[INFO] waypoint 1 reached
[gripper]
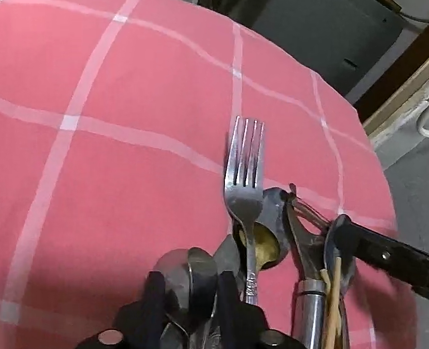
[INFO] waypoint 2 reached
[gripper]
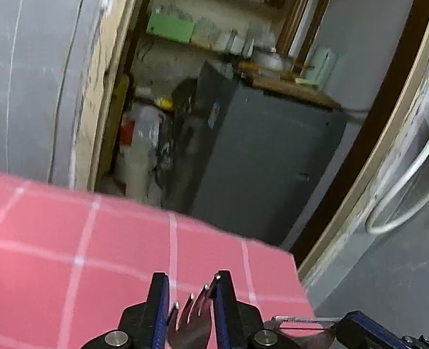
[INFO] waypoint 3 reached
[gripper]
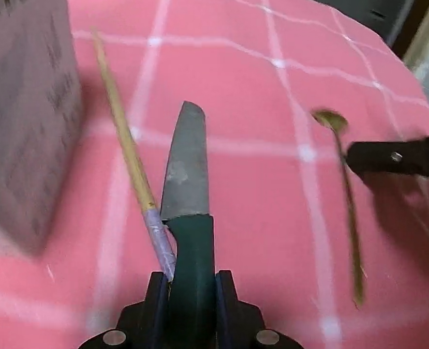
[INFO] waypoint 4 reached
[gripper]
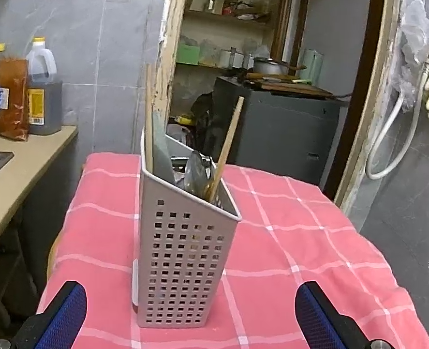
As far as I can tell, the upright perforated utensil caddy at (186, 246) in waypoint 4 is 8.4 inches from the camera.
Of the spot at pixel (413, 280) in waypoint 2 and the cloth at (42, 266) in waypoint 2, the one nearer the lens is the cloth at (42, 266) in waypoint 2.
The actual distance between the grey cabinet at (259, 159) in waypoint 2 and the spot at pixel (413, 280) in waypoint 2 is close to 25.7 inches.
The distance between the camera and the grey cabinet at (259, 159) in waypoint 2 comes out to 41.5 inches.
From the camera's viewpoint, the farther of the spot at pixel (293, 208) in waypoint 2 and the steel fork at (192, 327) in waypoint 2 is the spot at pixel (293, 208) in waypoint 2.
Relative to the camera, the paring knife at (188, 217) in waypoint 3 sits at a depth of 5.2 inches.
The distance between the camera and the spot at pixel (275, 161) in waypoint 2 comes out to 42.1 inches.
